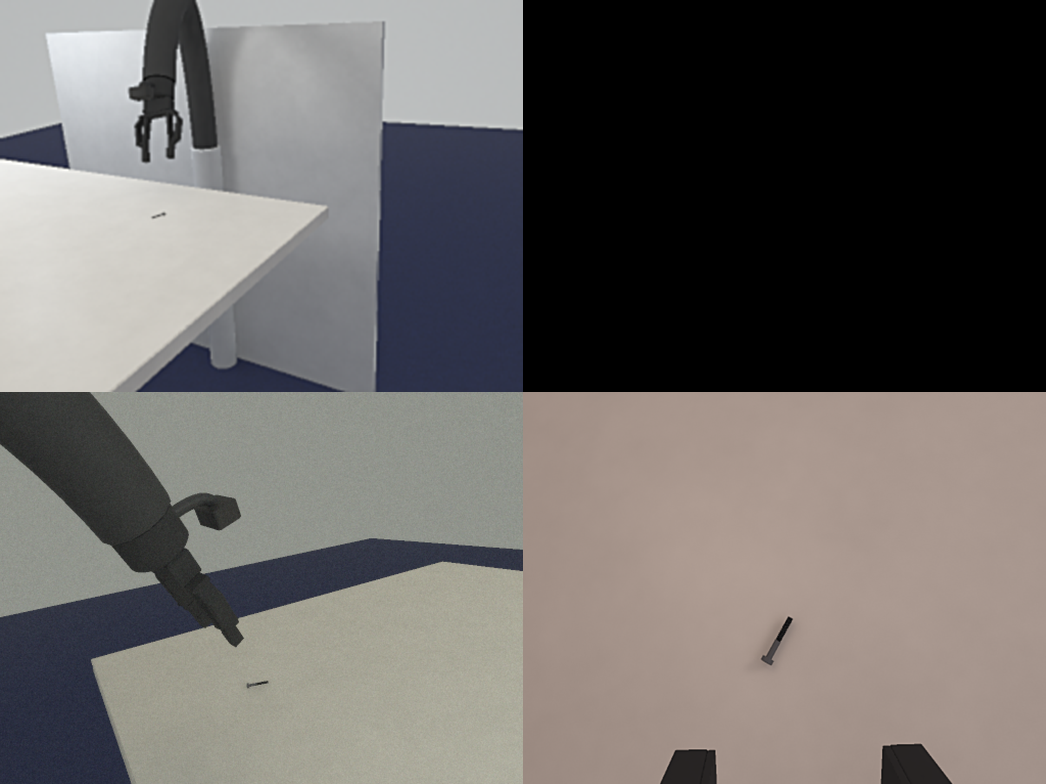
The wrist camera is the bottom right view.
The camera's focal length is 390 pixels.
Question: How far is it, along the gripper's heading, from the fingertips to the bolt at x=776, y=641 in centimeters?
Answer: around 11.9 cm

